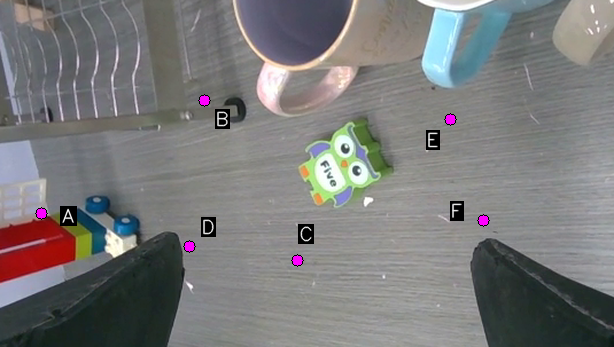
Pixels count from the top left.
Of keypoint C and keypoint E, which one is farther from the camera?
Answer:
Keypoint C is farther.
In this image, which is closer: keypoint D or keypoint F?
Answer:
That would be keypoint F.
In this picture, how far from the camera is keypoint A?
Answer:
Roughly 606 millimeters from the viewpoint.
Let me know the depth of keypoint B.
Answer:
The depth is 494 millimeters.
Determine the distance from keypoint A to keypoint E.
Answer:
Close to 500 millimeters.
